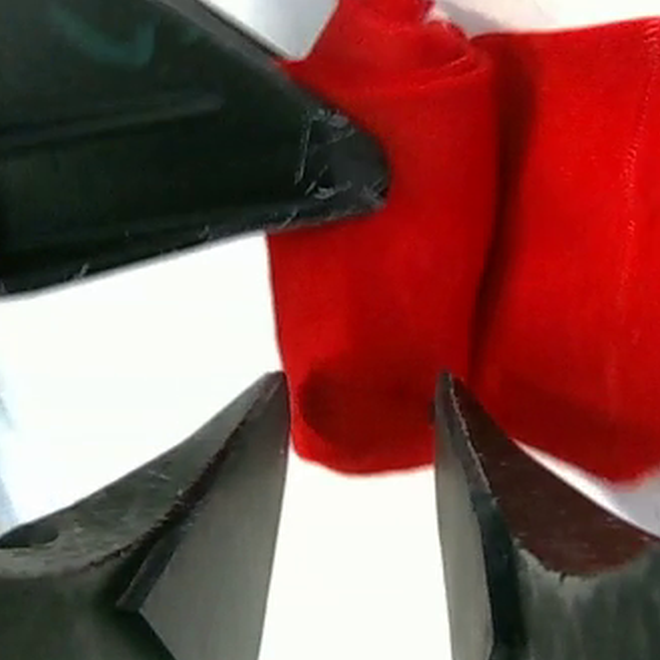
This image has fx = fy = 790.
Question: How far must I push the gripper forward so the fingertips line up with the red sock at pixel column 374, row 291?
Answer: 8 mm.

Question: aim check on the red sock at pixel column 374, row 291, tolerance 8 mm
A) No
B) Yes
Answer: A)

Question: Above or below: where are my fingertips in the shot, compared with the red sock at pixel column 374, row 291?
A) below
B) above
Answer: A)

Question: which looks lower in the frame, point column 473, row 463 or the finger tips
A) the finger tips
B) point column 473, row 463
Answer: B)

